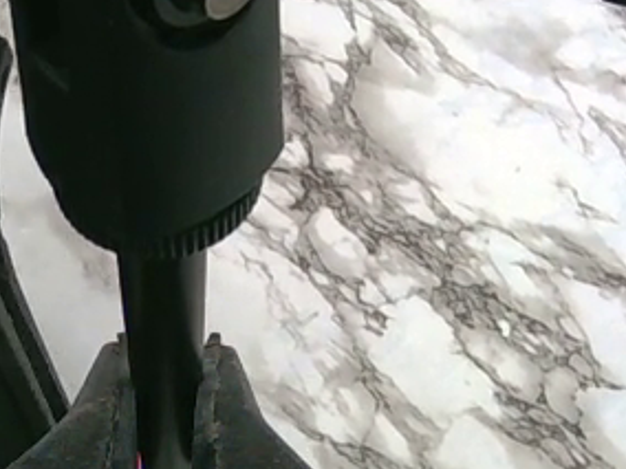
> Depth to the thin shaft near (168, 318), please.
That's 121 mm.
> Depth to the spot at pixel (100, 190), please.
That's 108 mm.
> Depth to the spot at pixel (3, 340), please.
That's 148 mm.
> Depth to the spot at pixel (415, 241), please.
That's 415 mm.
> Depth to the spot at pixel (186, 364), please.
That's 123 mm.
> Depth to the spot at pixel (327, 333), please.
That's 379 mm.
